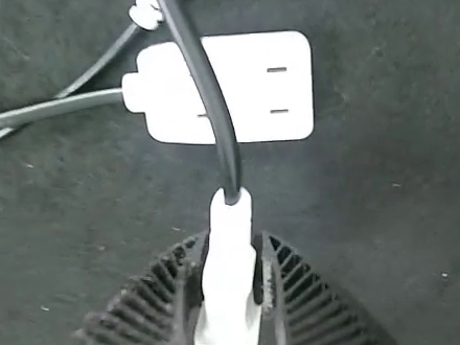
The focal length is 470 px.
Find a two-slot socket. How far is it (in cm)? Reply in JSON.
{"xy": [246, 87], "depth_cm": 13.6}
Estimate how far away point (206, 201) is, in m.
0.169
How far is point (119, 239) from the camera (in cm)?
17.5
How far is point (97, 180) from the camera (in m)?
0.166
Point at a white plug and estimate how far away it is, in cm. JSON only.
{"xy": [227, 276], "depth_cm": 11.9}
